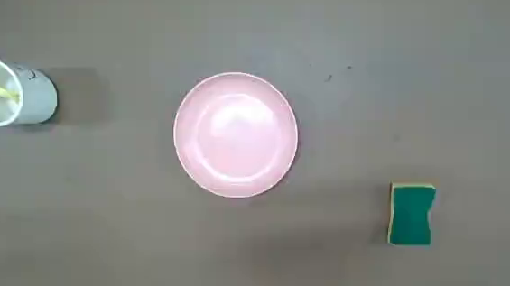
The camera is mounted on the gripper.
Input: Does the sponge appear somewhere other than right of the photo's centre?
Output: No
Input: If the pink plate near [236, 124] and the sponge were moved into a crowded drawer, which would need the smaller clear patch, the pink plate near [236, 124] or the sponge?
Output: The sponge
